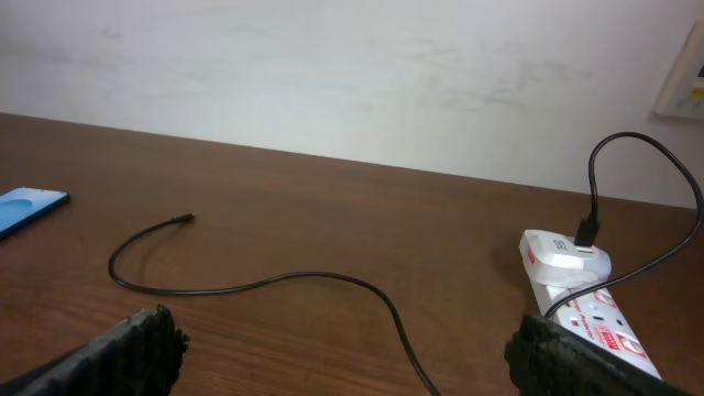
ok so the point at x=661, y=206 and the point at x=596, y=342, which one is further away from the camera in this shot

The point at x=661, y=206.

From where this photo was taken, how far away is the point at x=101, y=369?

~6.7 centimeters.

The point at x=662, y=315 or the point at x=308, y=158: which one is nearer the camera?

The point at x=662, y=315.

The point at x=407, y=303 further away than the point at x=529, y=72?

No.

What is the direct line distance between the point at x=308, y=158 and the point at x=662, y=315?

~51.0 centimeters.

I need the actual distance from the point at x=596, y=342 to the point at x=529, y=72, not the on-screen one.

~39.2 centimeters.

